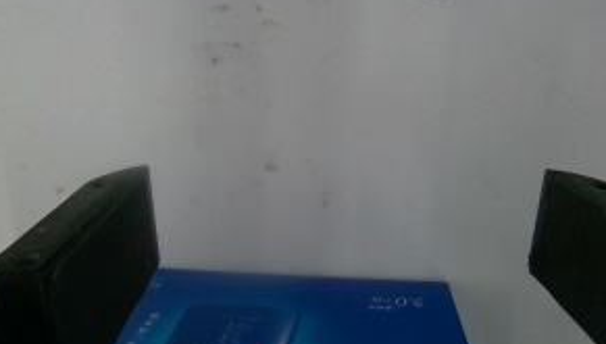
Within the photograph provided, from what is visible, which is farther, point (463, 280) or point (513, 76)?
point (463, 280)

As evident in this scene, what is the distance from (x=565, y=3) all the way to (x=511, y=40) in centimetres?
3.4

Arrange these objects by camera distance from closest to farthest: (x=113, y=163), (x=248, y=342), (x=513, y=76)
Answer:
(x=248, y=342) → (x=513, y=76) → (x=113, y=163)

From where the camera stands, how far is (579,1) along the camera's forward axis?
0.247m

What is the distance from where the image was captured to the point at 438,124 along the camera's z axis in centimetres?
27.3

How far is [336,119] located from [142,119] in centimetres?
12.8

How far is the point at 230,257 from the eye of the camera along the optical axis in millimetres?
314

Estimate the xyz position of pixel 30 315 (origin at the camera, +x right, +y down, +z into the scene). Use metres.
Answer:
(-0.038, 0.020, 0.062)

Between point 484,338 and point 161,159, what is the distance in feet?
0.813

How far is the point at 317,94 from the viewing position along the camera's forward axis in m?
0.278

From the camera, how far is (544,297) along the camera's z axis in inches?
11.58

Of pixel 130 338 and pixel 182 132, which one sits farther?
pixel 182 132

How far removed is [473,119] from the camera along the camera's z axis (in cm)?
27.0

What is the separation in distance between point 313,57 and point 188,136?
96 millimetres

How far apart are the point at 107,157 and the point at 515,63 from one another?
0.872 ft

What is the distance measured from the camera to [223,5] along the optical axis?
0.888 feet

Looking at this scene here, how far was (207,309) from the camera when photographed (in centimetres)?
27.1

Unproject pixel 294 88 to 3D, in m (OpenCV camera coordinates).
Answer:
(-0.005, -0.052, 0.278)

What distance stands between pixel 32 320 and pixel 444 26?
25.2cm

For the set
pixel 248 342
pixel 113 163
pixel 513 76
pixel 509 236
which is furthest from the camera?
pixel 113 163

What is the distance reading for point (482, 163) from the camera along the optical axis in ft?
0.907

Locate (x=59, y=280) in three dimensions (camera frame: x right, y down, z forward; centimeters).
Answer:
(-3.5, 1.5, 6.4)

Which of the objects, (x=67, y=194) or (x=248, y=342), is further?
(x=67, y=194)
